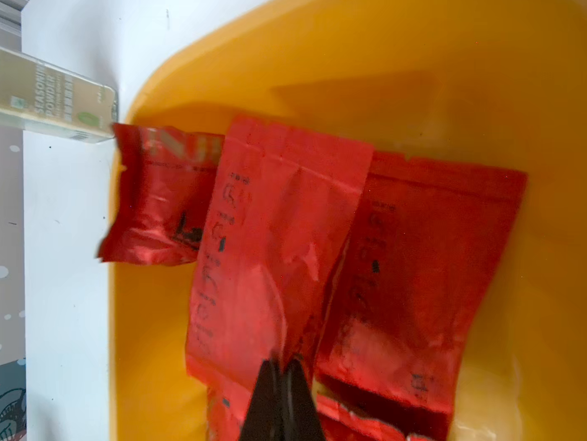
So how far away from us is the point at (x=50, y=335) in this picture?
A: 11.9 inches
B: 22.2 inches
A: 11.9 inches
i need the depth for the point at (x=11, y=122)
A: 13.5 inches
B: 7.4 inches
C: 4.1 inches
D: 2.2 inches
B: 7.4 inches
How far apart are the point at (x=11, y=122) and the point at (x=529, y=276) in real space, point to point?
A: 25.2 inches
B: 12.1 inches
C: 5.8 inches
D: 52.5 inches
B: 12.1 inches
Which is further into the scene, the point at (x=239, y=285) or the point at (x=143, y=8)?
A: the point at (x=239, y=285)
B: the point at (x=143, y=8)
B: the point at (x=143, y=8)
